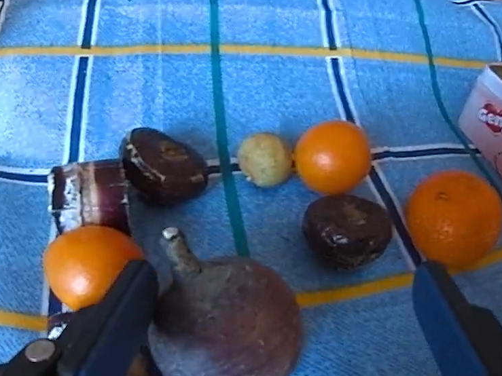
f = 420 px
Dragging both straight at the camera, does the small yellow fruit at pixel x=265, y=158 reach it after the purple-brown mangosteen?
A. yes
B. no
A.
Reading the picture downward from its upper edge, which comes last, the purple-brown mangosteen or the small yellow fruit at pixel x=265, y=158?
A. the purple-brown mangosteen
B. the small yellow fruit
A.
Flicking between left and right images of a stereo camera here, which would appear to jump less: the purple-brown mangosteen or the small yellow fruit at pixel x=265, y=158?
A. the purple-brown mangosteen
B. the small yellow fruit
B.
